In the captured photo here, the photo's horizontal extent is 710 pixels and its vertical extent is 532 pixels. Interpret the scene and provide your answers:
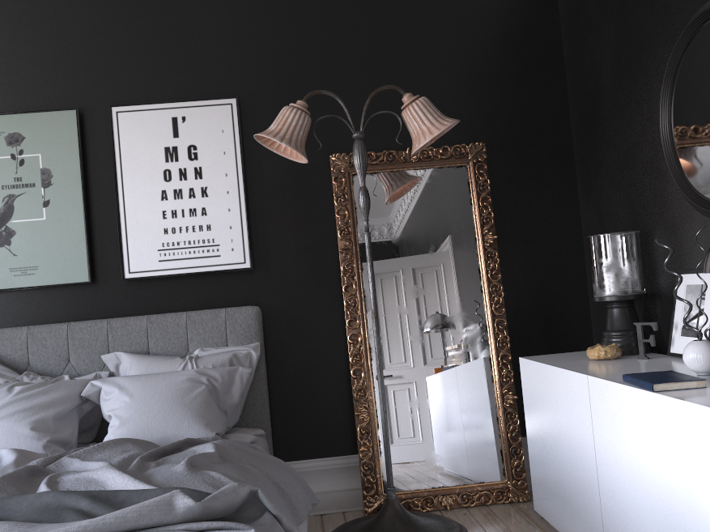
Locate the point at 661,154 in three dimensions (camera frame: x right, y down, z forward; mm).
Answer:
(1513, -553, 3589)

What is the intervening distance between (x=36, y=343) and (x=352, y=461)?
200 centimetres

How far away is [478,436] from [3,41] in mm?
3761

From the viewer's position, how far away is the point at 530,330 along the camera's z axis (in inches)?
180

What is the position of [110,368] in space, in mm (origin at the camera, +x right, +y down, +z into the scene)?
(-1409, 588, 4104)

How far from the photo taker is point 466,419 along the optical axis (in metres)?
4.33

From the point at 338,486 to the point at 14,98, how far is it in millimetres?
3095

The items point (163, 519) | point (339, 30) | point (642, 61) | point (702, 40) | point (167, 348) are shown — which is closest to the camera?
point (163, 519)

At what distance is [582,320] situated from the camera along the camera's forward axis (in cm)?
459

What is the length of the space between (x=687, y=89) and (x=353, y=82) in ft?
6.57

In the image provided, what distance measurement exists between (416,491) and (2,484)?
2357mm

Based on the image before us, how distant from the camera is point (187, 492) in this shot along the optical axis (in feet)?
7.64

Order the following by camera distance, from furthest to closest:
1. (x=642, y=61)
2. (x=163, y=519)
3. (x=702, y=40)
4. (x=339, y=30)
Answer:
(x=339, y=30), (x=642, y=61), (x=702, y=40), (x=163, y=519)

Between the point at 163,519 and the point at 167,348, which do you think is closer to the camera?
the point at 163,519

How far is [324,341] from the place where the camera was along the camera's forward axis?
4.44 meters

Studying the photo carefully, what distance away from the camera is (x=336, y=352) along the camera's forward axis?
175 inches

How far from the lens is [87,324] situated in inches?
165

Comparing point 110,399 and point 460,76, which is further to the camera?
point 460,76

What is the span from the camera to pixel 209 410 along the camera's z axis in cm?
368

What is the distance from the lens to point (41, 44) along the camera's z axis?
4.37 meters

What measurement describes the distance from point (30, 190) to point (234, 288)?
4.45ft

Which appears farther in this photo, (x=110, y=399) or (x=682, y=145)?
(x=110, y=399)

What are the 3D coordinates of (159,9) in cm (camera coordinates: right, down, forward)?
(-122, -160, 444)
